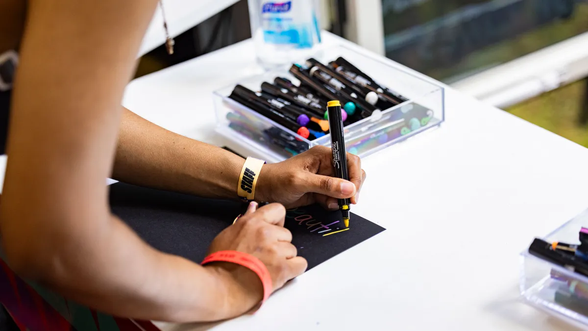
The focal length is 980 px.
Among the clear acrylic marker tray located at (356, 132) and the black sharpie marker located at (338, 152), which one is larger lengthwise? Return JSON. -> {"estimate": "clear acrylic marker tray"}
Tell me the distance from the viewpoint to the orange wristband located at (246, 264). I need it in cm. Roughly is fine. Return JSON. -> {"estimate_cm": 90}
